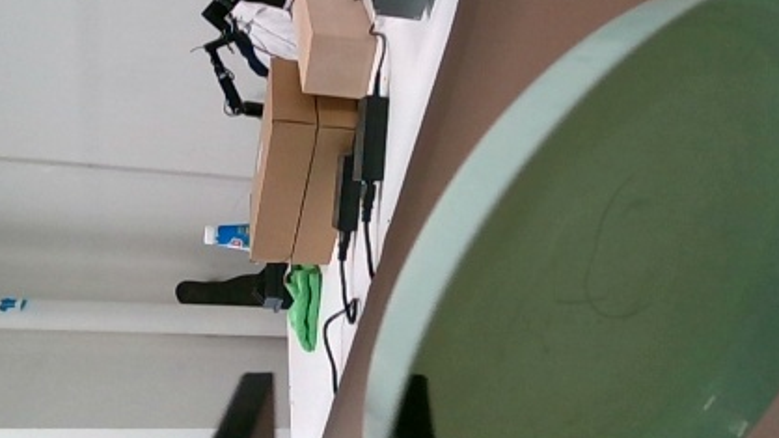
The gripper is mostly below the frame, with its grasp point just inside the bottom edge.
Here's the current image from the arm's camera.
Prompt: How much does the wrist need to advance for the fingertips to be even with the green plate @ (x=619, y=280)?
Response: 0.033 m

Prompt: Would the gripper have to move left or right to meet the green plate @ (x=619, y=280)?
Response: right

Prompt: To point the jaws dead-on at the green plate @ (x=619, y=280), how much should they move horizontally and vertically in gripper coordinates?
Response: right 0.077 m; up 0.022 m

